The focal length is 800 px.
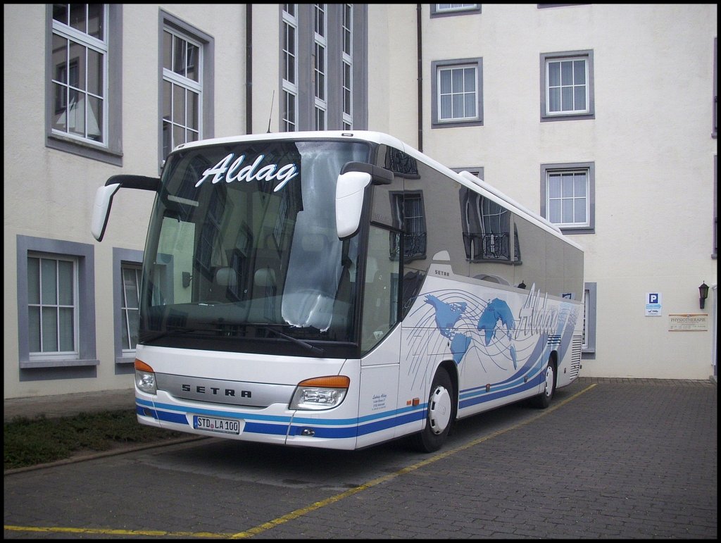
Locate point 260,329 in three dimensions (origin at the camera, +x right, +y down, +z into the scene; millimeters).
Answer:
(-894, 518, 7195)

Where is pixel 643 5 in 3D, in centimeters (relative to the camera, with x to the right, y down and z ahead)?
(808, -761, 2292)

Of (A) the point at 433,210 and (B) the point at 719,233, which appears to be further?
(B) the point at 719,233

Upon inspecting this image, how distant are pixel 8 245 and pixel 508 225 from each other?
7.13 meters

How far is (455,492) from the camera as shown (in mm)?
7129

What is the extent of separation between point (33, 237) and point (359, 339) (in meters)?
6.44

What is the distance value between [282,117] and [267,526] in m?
13.5

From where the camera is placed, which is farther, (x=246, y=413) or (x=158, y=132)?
(x=158, y=132)

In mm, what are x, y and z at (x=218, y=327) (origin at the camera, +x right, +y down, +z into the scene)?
(-1307, 519, 7387)

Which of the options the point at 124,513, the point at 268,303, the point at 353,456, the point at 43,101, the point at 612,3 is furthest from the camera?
the point at 612,3

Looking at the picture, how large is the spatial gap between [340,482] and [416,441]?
1.67 meters

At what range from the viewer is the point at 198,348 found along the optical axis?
750 centimetres

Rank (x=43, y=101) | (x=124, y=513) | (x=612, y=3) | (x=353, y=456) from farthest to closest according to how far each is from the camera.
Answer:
1. (x=612, y=3)
2. (x=43, y=101)
3. (x=353, y=456)
4. (x=124, y=513)

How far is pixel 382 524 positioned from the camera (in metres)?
5.94

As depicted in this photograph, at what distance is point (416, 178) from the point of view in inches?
340

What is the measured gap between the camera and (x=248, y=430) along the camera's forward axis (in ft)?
23.7

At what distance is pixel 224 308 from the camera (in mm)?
7395

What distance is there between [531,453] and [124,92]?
8.68 meters

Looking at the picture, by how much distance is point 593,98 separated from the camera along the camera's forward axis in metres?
23.2

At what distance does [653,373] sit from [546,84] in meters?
8.90

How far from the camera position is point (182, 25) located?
14727 millimetres

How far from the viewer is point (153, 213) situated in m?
8.23

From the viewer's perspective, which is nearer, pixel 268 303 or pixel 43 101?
pixel 268 303
